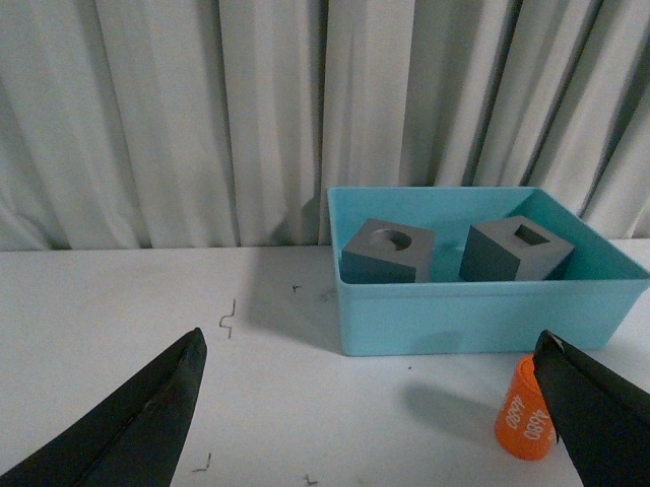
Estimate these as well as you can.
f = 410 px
Q: The orange cylinder: how far in front of the fingers, along the direction the hand points?
A: 12.8 centimetres along the approach axis.
Q: Relative to my gripper, is the orange cylinder on the left or the right?
A: I'd say right.
Q: Left or right of the claw is the box at <445, 315>?
A: Right, judging by the image.
Q: vertical gripper-frame offset to the orange cylinder?
A: Moving 21.6 centimetres down aligns it.
